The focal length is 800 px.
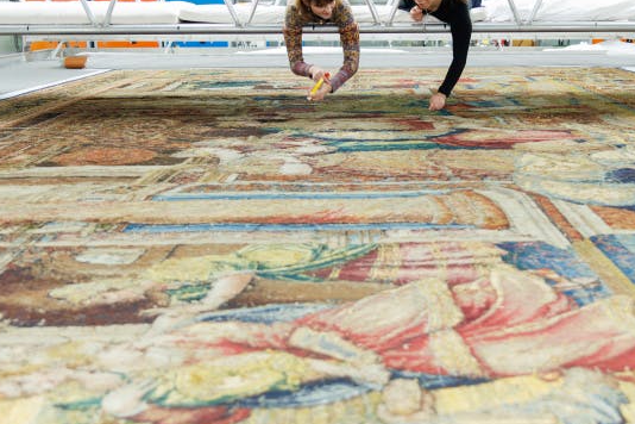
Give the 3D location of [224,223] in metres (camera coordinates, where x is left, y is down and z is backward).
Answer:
(0.33, 0.04, -2.91)

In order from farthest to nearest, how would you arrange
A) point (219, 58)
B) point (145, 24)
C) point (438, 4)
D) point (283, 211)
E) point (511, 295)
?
1. point (219, 58)
2. point (145, 24)
3. point (438, 4)
4. point (283, 211)
5. point (511, 295)

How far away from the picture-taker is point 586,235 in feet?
8.61

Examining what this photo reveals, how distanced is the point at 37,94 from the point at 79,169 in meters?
3.65

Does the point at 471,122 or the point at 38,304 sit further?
the point at 471,122

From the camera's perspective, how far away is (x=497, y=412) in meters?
1.52

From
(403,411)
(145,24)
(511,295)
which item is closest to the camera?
(403,411)

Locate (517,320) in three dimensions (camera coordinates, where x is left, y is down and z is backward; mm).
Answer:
(-496, 269, -1953)

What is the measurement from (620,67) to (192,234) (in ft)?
25.6

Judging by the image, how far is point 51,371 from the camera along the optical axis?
1782 millimetres

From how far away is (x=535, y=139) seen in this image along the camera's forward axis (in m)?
4.46

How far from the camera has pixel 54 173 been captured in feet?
12.7

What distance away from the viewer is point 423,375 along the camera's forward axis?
1.68 metres

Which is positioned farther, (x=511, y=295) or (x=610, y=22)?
(x=610, y=22)

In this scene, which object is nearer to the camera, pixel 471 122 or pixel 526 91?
pixel 471 122

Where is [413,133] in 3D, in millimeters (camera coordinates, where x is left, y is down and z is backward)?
(-563, -456, -4668)

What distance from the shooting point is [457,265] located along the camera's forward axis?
2.36 meters

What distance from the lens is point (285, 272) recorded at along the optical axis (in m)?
2.35

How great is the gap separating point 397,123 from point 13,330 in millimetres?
3412

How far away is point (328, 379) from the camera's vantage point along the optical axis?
169 centimetres

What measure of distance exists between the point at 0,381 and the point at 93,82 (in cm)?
689

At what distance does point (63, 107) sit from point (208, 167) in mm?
2818

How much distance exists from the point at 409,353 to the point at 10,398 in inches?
32.9
